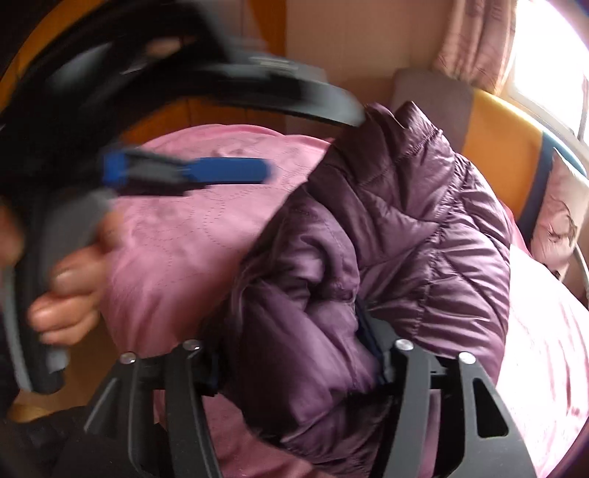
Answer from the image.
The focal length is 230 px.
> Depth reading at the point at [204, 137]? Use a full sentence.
From the lens, the point at [204, 137] is about 63.6 cm away.
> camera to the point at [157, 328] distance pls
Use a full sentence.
The camera's distance to the point at [157, 328] comes out to 20.1 cm.
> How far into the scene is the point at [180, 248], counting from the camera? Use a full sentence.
The photo places the point at [180, 248] at a depth of 28.3 cm.
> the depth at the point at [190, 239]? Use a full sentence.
The point at [190, 239] sits 29.6 cm from the camera.
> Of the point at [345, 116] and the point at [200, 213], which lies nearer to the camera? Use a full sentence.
When the point at [345, 116] and the point at [200, 213] are compared by distance to the camera, the closer is the point at [345, 116].
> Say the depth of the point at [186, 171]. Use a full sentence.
The point at [186, 171] lies at roughly 12.2 cm from the camera.
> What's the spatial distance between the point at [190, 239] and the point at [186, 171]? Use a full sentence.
distance from the point at [190, 239] to the point at [186, 171] is roughly 19.5 cm
